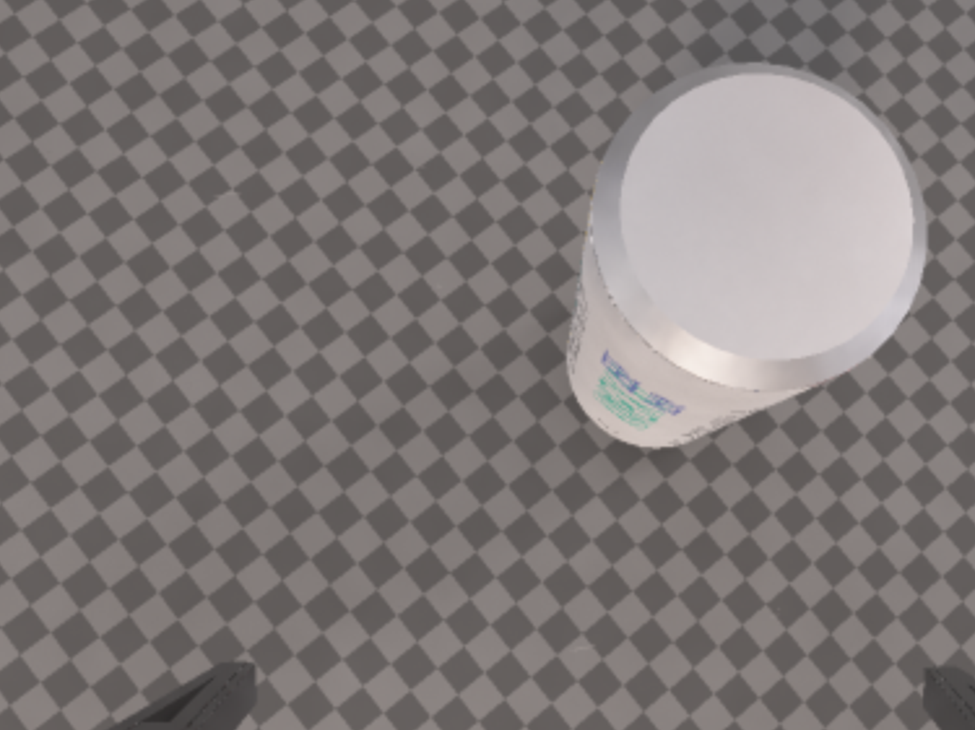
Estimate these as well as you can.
jaw tip to the can distance (m)	0.07
point (651,146) alignment move from the gripper's centerline (m; positive means right and up)	0.01, 0.08
distance, fingertips to point (347,81) (m)	0.21
fingertip plane to point (651,146) (m)	0.01
